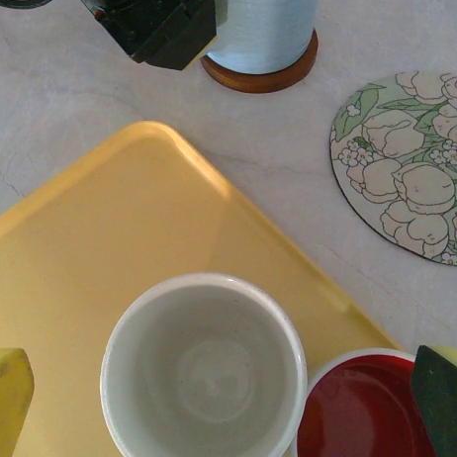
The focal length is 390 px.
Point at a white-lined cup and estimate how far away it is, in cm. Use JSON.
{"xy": [204, 369], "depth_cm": 24.5}
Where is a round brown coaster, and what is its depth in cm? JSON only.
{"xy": [262, 79], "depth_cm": 33.8}
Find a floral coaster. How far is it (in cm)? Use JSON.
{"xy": [438, 170], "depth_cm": 30.4}
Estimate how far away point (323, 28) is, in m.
0.374
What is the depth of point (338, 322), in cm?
25.8
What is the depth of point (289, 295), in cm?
26.8
